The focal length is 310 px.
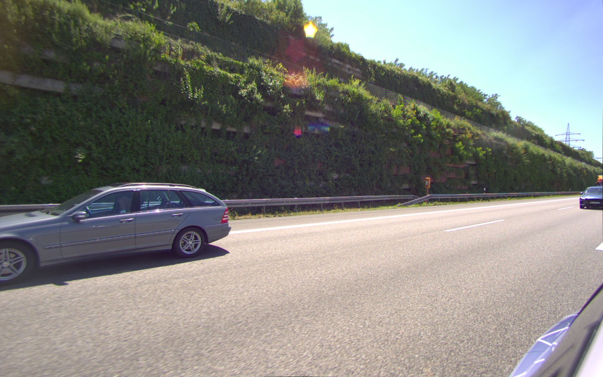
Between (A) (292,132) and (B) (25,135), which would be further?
(A) (292,132)

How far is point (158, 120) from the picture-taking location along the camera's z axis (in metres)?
14.5

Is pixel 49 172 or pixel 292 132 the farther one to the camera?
pixel 292 132

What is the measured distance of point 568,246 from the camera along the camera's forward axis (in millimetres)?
7739

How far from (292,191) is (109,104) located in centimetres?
1024

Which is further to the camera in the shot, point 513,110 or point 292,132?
point 513,110

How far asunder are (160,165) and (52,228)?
397 inches

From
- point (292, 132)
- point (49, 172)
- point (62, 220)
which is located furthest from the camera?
point (292, 132)

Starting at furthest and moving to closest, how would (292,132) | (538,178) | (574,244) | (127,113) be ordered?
1. (538,178)
2. (292,132)
3. (127,113)
4. (574,244)

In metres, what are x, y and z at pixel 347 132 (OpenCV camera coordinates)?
(3.93, -3.91, 24.23)

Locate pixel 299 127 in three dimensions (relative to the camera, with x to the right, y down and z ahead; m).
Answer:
(0.11, -3.70, 20.74)

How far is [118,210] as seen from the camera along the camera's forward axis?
215 inches

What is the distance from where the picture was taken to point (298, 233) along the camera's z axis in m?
9.46

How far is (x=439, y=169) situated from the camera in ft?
104

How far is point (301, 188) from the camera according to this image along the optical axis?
63.6 feet

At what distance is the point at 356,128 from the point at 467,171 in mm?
20081

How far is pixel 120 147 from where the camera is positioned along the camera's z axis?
518 inches

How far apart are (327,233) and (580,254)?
592cm

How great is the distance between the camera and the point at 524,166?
169ft

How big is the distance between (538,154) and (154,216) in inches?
2861

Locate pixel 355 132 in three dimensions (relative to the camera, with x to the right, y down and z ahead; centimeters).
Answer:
(449, -390, 2413)

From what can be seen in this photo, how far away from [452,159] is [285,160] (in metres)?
22.8

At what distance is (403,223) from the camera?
11995 mm
